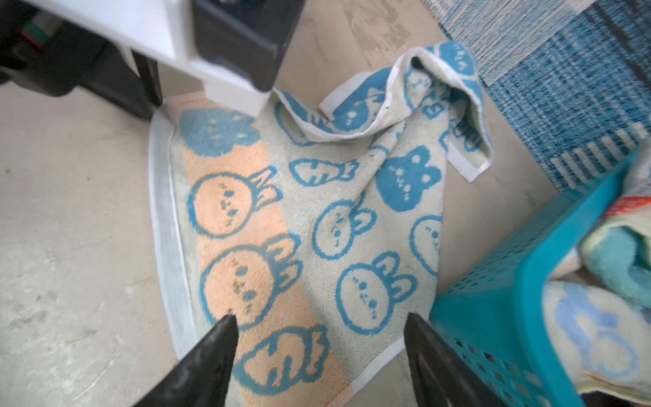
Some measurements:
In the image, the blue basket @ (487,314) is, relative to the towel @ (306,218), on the right.
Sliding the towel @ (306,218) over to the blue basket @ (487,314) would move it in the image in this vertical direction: down.
